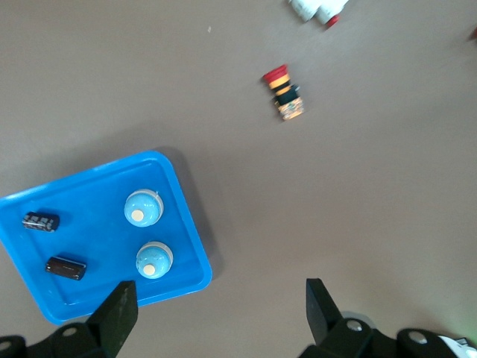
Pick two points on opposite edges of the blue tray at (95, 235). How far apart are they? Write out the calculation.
Actual size ≈ 32.5 cm
Edge pixels: (18, 271), (190, 214)
Size in the image = √((190 − 18)² + (271 − 214)²) = 181 px
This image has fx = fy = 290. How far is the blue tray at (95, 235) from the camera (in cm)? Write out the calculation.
Depth = focal length × actual size / size in the image = 290 × 32.5 / 181 = 52.1 cm
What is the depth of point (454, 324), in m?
0.562
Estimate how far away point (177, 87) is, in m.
0.459
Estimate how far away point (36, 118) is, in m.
0.475
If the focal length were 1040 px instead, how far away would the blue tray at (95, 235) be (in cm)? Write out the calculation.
Depth = focal length × actual size / size in the image = 1040 × 32.5 / 181 = 186.7 cm
